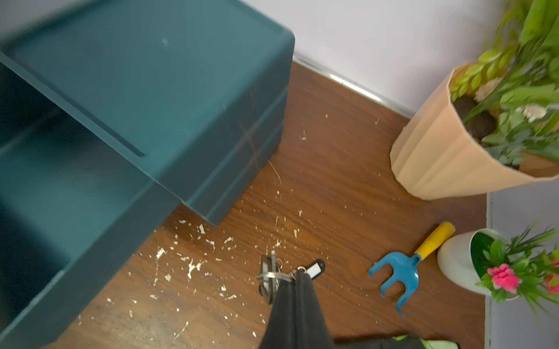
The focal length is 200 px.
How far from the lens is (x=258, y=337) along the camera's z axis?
1.001 feet

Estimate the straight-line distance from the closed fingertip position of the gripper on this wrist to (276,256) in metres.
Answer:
0.28

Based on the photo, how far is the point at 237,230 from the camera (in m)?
0.36

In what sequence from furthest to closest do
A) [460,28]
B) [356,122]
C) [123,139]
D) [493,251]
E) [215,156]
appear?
1. [356,122]
2. [460,28]
3. [493,251]
4. [215,156]
5. [123,139]

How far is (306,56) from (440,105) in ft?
1.08

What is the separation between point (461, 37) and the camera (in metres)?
0.35

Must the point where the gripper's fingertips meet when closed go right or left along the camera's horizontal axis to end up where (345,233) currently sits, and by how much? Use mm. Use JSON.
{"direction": "right", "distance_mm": 119}

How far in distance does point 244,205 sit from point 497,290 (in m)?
0.41

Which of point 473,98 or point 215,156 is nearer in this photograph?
point 215,156

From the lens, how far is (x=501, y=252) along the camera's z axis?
29.0 centimetres

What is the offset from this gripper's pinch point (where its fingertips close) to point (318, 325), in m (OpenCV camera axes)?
(0.006, -0.006, -0.031)

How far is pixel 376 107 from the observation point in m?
0.53

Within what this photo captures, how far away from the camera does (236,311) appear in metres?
0.31

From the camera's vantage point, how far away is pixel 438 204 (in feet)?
1.49

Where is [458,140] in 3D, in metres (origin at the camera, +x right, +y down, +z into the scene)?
(0.262, -0.049, 0.293)

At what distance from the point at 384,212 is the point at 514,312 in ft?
0.93

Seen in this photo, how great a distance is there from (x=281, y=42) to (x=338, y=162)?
298 millimetres

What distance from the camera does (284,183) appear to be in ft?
1.38

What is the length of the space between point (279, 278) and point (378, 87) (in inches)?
20.55

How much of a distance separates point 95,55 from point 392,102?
55.8 centimetres

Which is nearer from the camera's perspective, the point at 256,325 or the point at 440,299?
the point at 256,325

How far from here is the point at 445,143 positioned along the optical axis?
31.3 cm

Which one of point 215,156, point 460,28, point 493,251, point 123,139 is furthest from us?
point 460,28

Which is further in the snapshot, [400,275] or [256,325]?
[400,275]

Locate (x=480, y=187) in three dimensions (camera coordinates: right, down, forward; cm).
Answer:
(32.0, 1.8, 31.9)

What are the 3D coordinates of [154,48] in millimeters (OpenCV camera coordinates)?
(-139, -126, 208)

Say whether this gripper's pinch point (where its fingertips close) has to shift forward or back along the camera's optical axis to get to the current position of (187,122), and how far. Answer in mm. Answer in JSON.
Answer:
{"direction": "forward", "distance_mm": 83}
